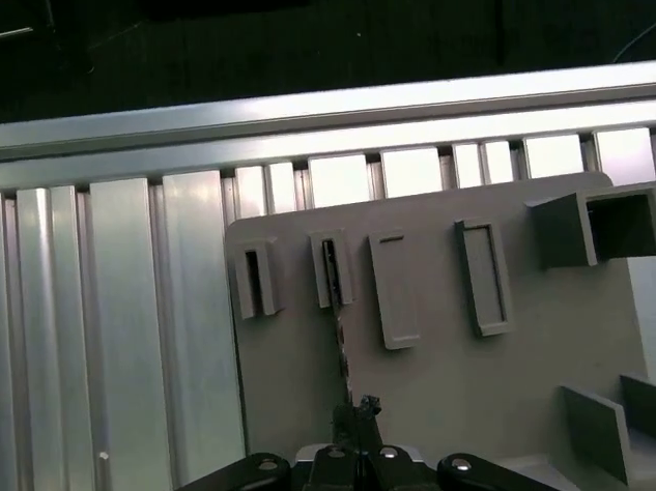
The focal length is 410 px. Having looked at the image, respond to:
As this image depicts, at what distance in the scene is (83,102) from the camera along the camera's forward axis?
3.429 feet

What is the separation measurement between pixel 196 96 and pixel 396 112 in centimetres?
95.3

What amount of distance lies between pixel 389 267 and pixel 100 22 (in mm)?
1208

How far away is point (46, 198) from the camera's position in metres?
0.219

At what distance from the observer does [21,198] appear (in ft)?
0.716

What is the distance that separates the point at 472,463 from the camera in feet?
0.353

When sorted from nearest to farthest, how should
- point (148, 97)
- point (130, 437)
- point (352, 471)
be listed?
1. point (352, 471)
2. point (130, 437)
3. point (148, 97)

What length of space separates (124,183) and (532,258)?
220 millimetres

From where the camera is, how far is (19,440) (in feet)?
0.695

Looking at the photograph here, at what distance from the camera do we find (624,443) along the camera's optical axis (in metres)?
0.171

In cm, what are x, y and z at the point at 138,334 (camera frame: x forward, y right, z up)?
(21.5, -10.0, -4.7)

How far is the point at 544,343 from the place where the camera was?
211mm

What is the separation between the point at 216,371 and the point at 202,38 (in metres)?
1.070

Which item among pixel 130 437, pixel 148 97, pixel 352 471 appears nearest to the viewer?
pixel 352 471

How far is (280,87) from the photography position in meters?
1.054

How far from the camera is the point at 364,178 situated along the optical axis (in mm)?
223

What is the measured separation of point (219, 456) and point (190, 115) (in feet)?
0.597

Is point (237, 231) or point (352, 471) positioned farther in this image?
point (237, 231)

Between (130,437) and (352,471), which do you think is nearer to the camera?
(352,471)

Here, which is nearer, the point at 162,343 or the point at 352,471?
the point at 352,471

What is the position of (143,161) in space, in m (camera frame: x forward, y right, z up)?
(0.221, -0.100, 0.046)

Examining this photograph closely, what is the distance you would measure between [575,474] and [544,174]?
158 millimetres

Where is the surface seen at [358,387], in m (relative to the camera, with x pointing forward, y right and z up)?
(0.210, 0.015, -0.073)
